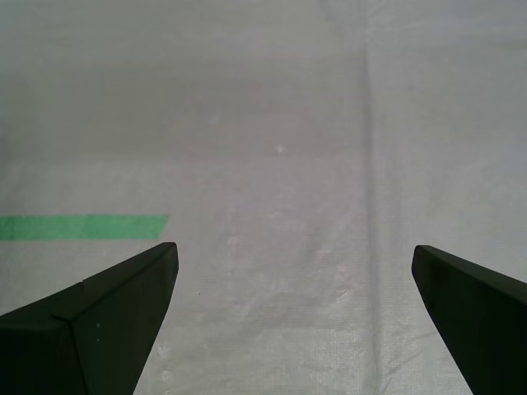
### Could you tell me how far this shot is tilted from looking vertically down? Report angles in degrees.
5

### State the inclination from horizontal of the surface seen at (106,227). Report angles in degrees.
0

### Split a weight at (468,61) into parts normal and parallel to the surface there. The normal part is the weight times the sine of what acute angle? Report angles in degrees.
90

